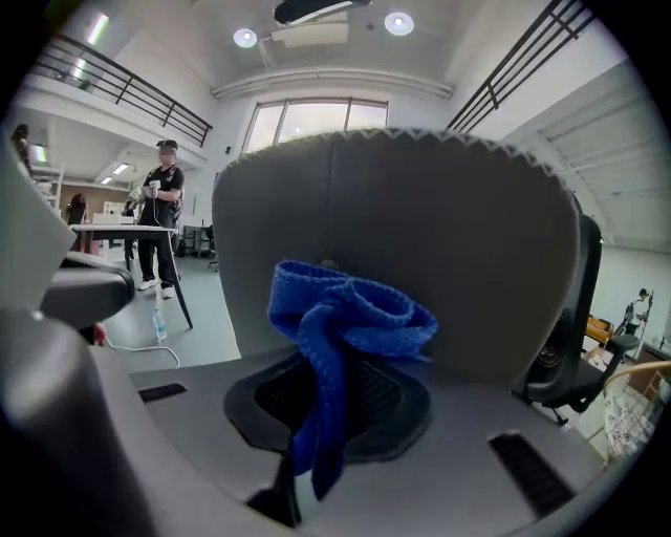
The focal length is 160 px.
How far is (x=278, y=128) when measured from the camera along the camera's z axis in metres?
3.02

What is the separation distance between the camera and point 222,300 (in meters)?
1.50

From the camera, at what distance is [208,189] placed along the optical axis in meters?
3.16

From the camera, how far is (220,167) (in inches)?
119.88

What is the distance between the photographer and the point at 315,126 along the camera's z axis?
294.3 cm

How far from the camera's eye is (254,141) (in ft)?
10.32

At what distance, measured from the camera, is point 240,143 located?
299.4 cm

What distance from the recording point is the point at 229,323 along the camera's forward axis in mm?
1149

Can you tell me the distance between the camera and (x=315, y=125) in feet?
9.64
